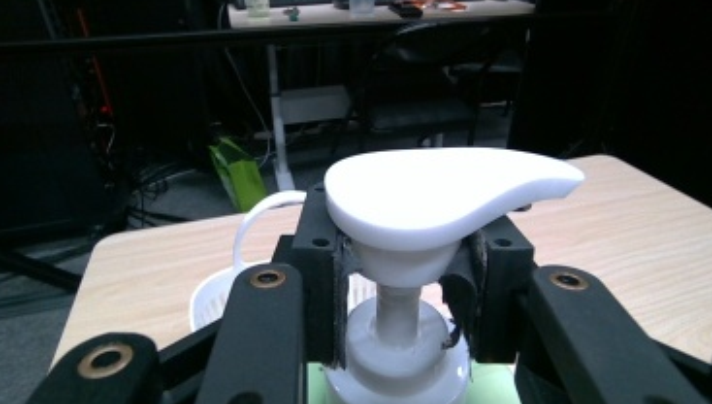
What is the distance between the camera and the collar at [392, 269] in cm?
8.8 centimeters

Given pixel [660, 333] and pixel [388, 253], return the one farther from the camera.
Pixel [660, 333]

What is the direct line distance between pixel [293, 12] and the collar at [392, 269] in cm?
134.0 centimeters

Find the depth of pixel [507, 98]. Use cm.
248.3 centimeters

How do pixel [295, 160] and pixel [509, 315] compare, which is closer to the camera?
Pixel [509, 315]

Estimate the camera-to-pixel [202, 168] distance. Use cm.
171.2 centimeters

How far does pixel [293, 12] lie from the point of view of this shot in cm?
127.3 centimeters

